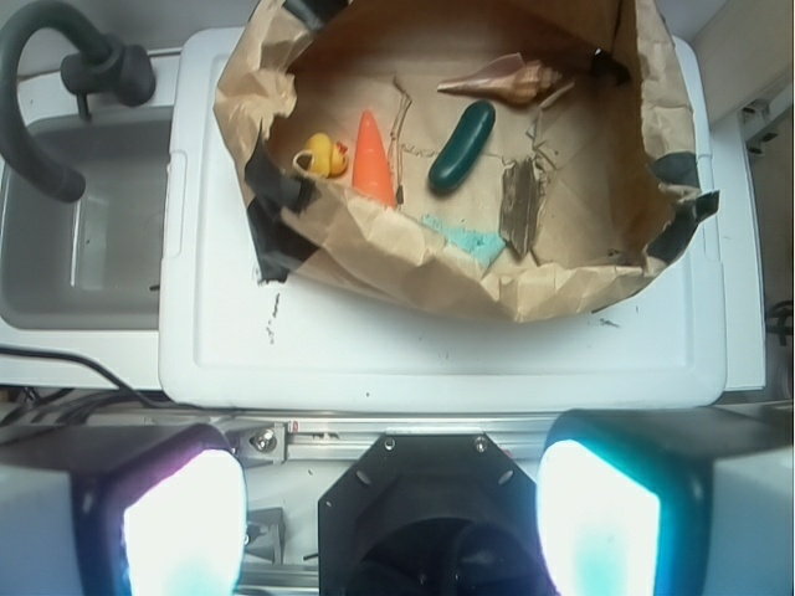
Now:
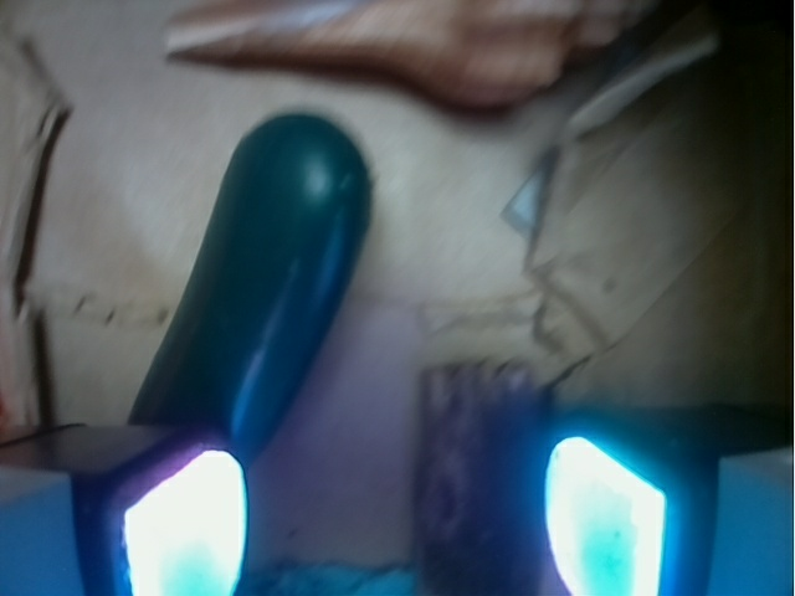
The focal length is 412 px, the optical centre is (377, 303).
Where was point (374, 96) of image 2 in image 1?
[491, 102]
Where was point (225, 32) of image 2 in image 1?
[455, 85]
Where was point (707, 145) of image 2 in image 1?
[588, 115]
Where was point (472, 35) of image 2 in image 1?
[516, 86]
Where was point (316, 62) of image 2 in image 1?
[476, 93]
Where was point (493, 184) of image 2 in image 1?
[522, 125]
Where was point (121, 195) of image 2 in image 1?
[426, 122]
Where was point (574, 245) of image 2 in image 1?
[546, 141]
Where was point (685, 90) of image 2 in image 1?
[581, 100]
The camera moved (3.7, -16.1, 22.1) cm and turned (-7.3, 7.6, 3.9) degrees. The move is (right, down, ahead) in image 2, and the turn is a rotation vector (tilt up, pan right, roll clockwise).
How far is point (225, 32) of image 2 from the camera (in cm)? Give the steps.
Match in image 1: (455, 85)
Lens distortion: too large to triangulate
Depth ~ 7.6 cm
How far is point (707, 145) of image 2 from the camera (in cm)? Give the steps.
Match in image 1: (588, 115)
Lens distortion: too large to triangulate
Depth ~ 8.8 cm
